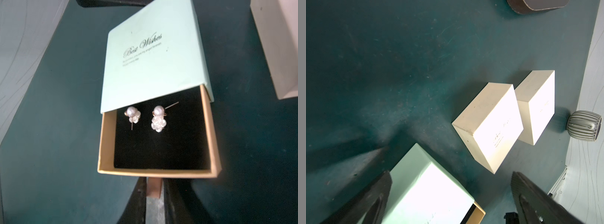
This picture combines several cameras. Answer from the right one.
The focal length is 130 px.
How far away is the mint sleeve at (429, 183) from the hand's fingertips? About 2.2cm.
